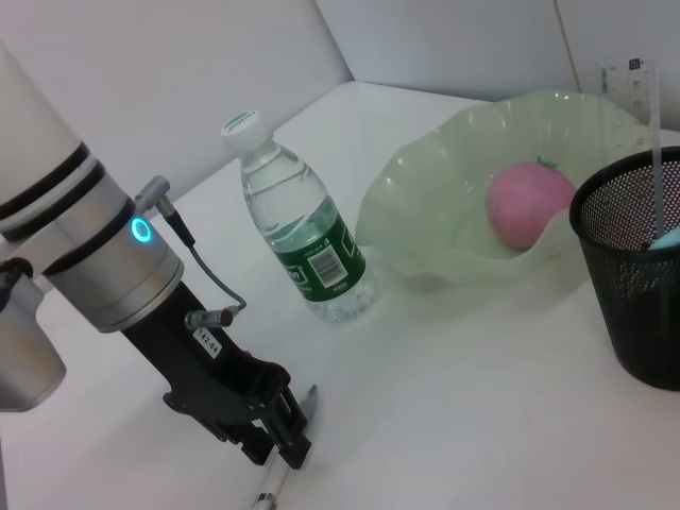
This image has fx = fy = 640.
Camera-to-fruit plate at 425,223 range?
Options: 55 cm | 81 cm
55 cm
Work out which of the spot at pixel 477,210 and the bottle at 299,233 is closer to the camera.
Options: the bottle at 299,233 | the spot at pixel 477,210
the bottle at 299,233
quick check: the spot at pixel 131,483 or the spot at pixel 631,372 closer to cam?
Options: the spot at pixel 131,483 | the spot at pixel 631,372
the spot at pixel 631,372
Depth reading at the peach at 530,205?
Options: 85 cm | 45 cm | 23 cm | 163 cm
45 cm
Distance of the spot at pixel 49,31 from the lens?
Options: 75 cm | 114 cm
75 cm
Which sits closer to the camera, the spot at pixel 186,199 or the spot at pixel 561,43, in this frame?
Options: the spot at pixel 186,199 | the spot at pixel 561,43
the spot at pixel 561,43
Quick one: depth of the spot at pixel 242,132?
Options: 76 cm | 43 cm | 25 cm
43 cm
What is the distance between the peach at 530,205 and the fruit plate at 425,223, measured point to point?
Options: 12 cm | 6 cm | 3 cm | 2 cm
12 cm
